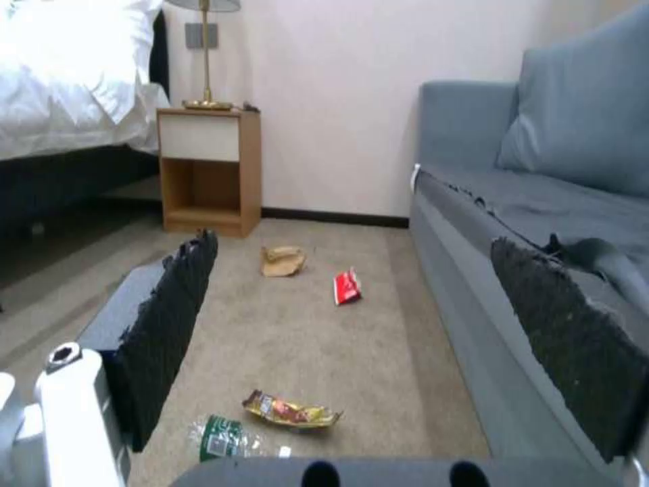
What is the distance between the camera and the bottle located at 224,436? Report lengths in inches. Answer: 21.6 inches.
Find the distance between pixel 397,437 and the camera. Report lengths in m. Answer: 0.649 metres.
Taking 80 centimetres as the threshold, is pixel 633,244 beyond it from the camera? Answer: No.
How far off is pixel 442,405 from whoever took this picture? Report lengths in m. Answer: 0.728 metres.
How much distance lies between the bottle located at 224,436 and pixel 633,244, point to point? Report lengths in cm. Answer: 71.3 centimetres.
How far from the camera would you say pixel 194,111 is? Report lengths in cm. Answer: 145.0 centimetres.
